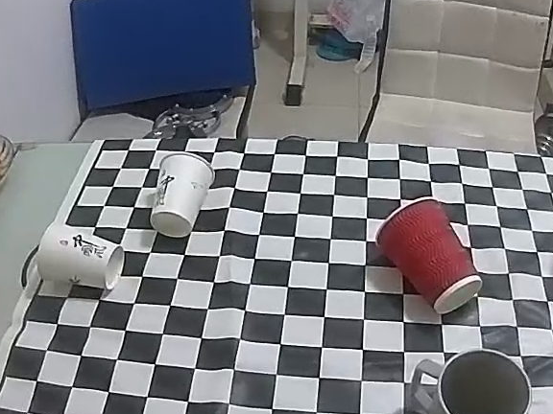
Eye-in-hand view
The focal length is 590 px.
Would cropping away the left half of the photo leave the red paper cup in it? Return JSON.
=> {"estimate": "yes"}
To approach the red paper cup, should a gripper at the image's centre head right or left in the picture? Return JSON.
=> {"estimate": "right"}
